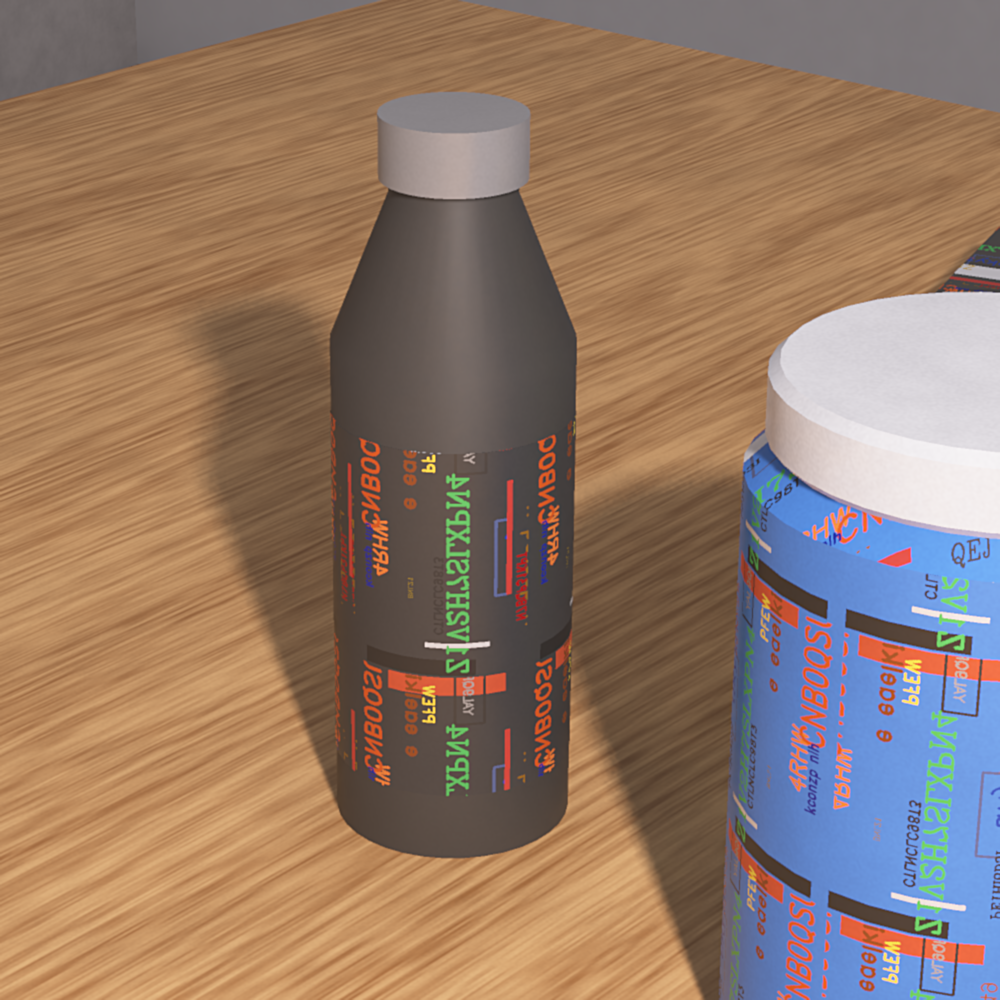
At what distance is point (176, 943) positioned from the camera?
565mm

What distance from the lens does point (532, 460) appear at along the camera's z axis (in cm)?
56.6

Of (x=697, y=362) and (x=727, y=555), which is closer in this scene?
(x=727, y=555)

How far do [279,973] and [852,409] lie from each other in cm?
17.2

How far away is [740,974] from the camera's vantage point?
51.7 cm

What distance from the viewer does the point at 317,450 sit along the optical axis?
0.800 metres

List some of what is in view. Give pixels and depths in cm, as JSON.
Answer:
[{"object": "bottle", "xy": [453, 495], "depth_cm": 56.3}]

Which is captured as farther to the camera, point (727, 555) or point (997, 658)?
point (727, 555)

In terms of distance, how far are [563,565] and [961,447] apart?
147mm

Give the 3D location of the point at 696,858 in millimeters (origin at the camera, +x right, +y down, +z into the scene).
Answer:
(41, 75, 597)

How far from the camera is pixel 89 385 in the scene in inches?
33.26

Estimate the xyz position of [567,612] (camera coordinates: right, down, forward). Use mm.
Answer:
(14, 23, 592)

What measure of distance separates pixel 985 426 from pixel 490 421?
0.126 meters

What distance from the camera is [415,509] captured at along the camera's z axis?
0.565m

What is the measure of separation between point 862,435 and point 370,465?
136 mm

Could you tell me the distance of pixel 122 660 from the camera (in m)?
0.679

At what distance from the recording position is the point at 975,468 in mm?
450

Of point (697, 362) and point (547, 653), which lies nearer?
point (547, 653)
